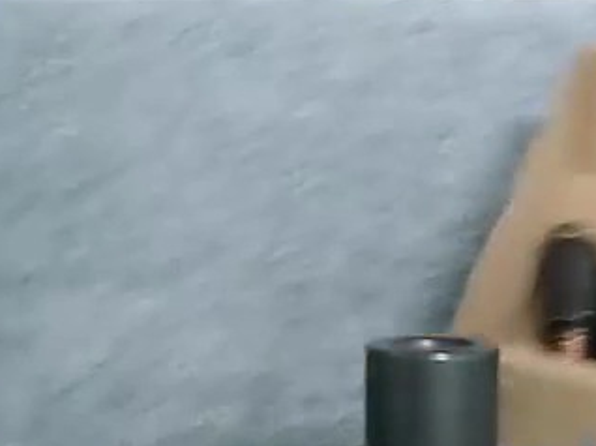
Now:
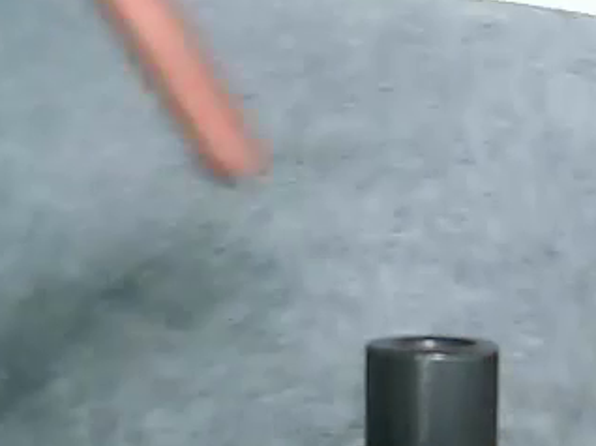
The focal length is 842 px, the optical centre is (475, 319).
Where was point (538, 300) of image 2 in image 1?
[218, 293]
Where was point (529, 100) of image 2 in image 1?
[187, 93]
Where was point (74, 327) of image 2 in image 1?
out of view
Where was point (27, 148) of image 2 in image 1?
out of view
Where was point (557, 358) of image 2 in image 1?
[243, 346]
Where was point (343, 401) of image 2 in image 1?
out of view
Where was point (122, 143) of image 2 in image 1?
out of view
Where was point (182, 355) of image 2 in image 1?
out of view
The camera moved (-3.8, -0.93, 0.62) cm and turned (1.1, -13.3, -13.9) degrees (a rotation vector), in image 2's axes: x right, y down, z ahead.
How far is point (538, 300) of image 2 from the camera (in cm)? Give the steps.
Match in image 1: (218, 293)
Lens distortion: small
With the camera's turn undone = (218, 293) rotated by (-1.1, 13.3, 13.9) degrees = (430, 274)
Shift in x = 430 - 538 = -108 px
Pixels from centre = 430 - 475 = -45 px
Depth = (focal length * move right - pixels from centre * move ahead) / shift = (842 * (-3.8) - (-45) * 0.62) / (-108) = (-3199.6 - (-27.9)) / (-108) = -3171.7 / (-108) = 29.4 cm
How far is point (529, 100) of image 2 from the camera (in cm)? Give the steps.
Match in image 1: (187, 93)
Lens distortion: small
With the camera's turn undone = (187, 93) rotated by (-1.1, 13.3, 13.9) degrees = (449, 83)
Shift in x = 449 - 529 = -80 px
Pixels from centre = 449 - 475 = -26 px
Depth = (focal length * move right - pixels from centre * move ahead) / shift = (842 * (-3.8) - (-26) * 0.62) / (-80) = (-3199.6 - (-16.12)) / (-80) = -3183.48 / (-80) = 39.8 cm
